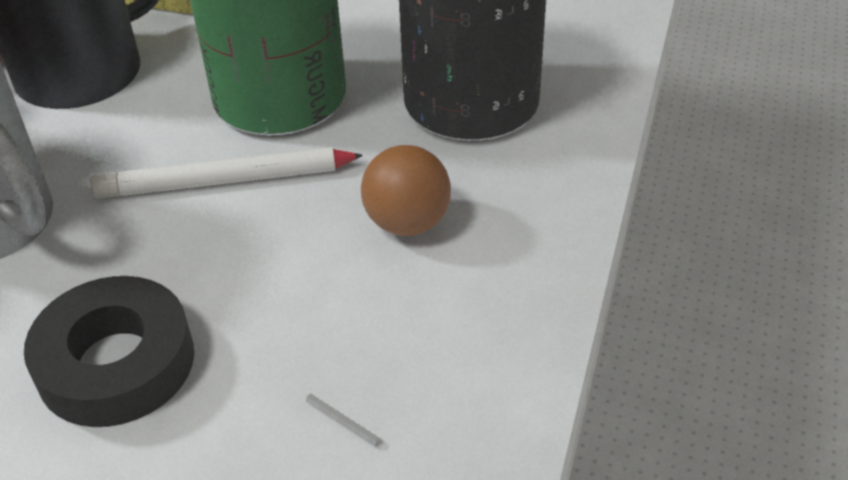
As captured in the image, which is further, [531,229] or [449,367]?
[531,229]

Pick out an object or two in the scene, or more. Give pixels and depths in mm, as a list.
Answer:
- ball (405, 190): 471 mm

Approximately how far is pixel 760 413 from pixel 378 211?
0.84 metres

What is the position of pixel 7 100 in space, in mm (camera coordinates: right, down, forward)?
(-187, -63, 468)

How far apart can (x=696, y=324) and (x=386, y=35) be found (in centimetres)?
78.5

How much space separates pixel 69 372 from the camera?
0.42 m

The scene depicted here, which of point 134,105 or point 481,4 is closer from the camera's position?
point 481,4

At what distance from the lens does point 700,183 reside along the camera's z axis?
4.790ft

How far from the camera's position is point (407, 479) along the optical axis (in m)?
0.41

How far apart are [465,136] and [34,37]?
0.756ft

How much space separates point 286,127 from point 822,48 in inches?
53.42

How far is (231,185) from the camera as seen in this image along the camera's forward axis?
53.0 cm

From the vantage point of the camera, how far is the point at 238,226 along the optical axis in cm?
50.9

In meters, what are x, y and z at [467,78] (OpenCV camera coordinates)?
(0.021, -0.080, 0.515)

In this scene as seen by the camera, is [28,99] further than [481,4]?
Yes

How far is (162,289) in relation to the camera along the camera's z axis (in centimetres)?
45.5

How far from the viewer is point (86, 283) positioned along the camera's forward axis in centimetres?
45.9

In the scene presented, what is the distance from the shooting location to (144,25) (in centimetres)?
63.3
